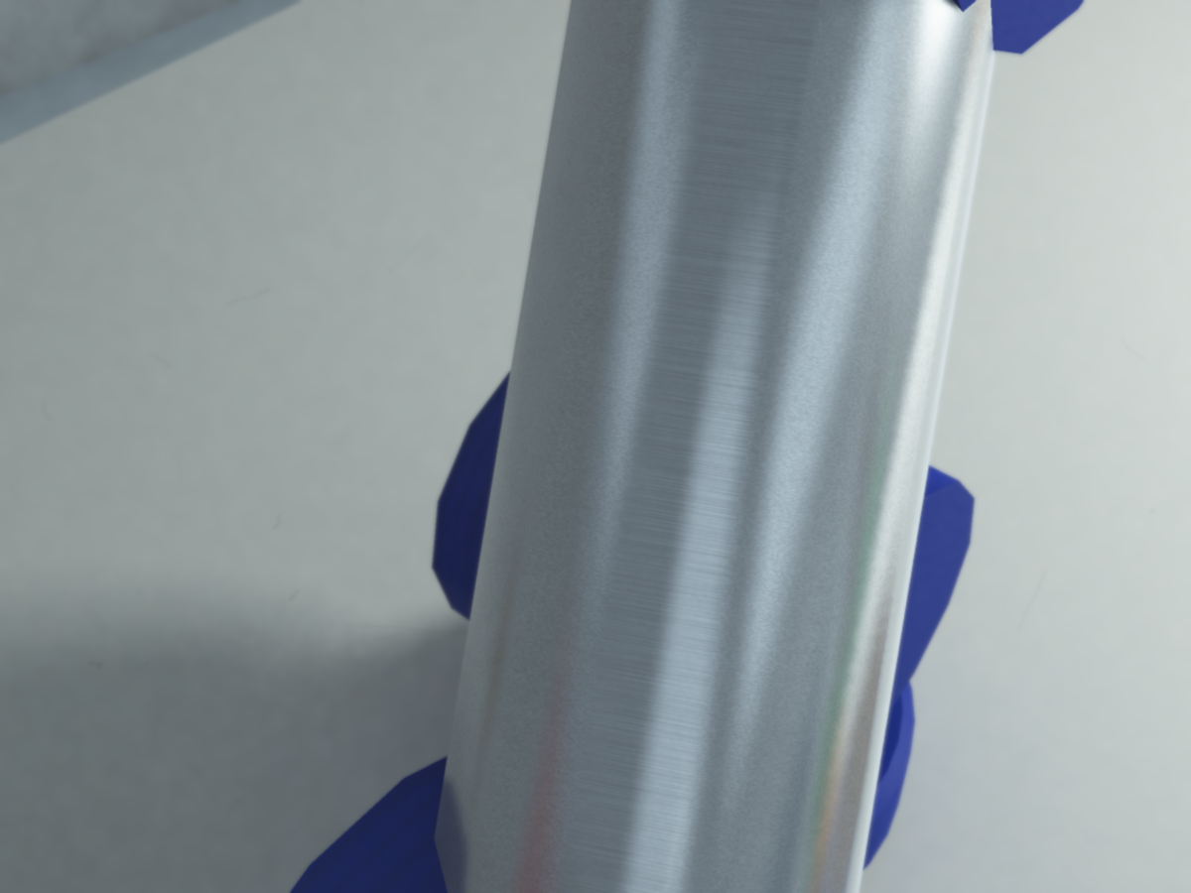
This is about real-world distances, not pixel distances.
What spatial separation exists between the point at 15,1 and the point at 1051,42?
189.0 centimetres

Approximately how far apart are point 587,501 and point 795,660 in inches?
1.57

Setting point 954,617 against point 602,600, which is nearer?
point 602,600

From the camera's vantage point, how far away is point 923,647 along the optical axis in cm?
39.2

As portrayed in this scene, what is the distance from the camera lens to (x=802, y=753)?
21.8 centimetres

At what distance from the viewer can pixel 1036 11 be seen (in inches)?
9.79

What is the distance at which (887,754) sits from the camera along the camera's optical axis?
15.73 inches

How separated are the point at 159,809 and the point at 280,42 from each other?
1.555 ft

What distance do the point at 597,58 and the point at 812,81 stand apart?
0.036m

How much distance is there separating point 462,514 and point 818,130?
174 millimetres

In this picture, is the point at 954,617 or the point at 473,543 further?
the point at 954,617

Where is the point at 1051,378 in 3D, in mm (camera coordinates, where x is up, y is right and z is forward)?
(27, 180, 564)

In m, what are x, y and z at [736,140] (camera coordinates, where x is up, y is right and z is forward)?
(0.046, 0.021, 0.214)

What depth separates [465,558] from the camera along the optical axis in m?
0.366

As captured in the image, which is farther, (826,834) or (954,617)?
(954,617)

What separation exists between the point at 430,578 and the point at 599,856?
28.7cm

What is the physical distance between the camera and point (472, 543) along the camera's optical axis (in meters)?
0.362

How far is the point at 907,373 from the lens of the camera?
0.226 m

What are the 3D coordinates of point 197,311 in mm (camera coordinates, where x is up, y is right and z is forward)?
(57, -169, 605)

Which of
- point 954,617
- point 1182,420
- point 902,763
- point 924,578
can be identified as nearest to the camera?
point 924,578

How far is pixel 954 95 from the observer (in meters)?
0.226

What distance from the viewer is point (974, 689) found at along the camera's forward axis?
45.7 centimetres

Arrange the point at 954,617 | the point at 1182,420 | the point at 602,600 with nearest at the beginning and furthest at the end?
the point at 602,600 < the point at 954,617 < the point at 1182,420
